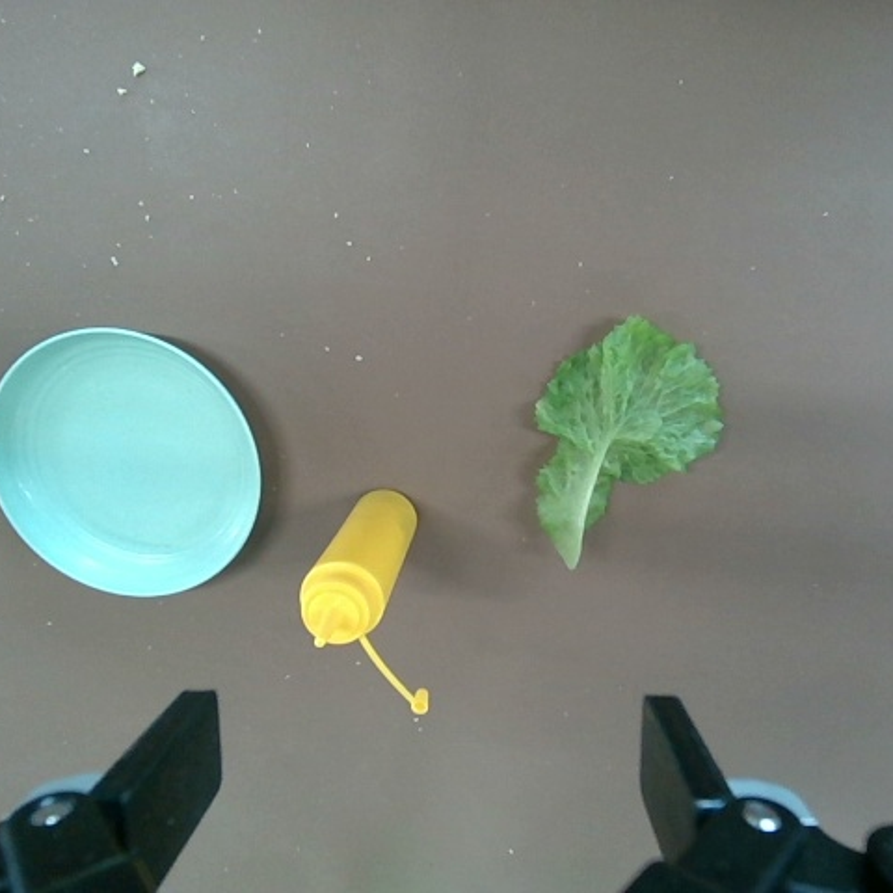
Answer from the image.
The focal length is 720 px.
Prompt: Working right-to-left across the frame, which of the green lettuce leaf at (631, 404) and the yellow squeeze bottle at (345, 594) gets handled last, the yellow squeeze bottle at (345, 594) or the green lettuce leaf at (631, 404)?
Response: the yellow squeeze bottle

Prompt: If you sort the yellow squeeze bottle at (345, 594) and the green lettuce leaf at (631, 404) by x ascending, which is at index 0, the green lettuce leaf at (631, 404) or the yellow squeeze bottle at (345, 594)?
Response: the yellow squeeze bottle

